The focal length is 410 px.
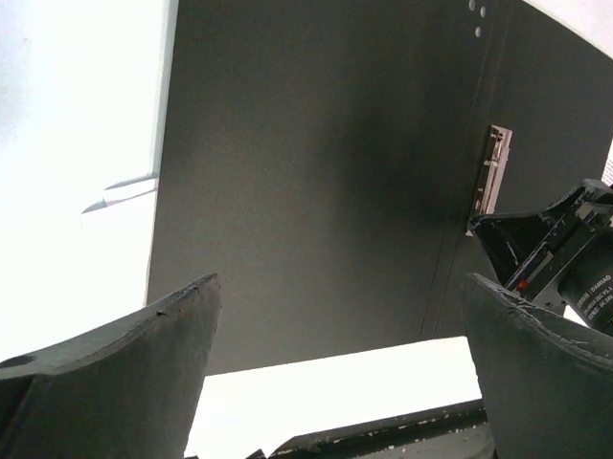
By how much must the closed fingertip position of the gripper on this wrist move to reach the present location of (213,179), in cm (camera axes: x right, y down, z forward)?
(-6.5, -4.8, 9.5)

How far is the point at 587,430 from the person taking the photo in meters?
0.068

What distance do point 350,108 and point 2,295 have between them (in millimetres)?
219

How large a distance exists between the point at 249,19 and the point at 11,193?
14.7 cm

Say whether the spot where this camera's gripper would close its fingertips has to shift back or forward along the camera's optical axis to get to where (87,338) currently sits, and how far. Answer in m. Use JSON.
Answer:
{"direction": "back", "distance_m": 0.056}

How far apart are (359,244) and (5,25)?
0.231m

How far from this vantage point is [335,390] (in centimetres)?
34.2

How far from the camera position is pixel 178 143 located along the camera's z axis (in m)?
0.230

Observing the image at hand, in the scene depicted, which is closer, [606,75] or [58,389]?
[58,389]

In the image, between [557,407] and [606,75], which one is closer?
[557,407]

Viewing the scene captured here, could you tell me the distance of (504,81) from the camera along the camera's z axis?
34.1 cm

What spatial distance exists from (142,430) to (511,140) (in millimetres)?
377

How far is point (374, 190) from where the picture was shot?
30.4 cm

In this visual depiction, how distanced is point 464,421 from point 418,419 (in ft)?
0.276

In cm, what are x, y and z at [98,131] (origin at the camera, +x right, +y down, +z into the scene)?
(-10.2, -4.8, 21.1)

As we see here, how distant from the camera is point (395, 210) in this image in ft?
1.047

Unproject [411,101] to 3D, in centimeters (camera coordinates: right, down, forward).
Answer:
(7.8, -9.4, 29.8)

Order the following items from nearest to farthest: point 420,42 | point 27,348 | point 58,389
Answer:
point 58,389 < point 27,348 < point 420,42

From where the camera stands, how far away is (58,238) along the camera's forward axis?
21.6 centimetres

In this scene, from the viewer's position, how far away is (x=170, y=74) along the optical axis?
21.9 centimetres

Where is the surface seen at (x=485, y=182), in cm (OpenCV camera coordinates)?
(16.2, -4.3, 35.9)

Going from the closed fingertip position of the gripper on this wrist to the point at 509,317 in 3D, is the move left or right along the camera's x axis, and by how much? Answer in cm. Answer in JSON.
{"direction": "right", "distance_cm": 4.0}

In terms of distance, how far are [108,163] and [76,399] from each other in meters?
0.168

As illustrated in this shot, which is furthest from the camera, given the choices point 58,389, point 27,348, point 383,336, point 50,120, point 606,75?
point 606,75

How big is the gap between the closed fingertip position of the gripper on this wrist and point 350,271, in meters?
0.166

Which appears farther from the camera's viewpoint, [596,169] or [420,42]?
[596,169]

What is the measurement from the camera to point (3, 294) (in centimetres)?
21.1
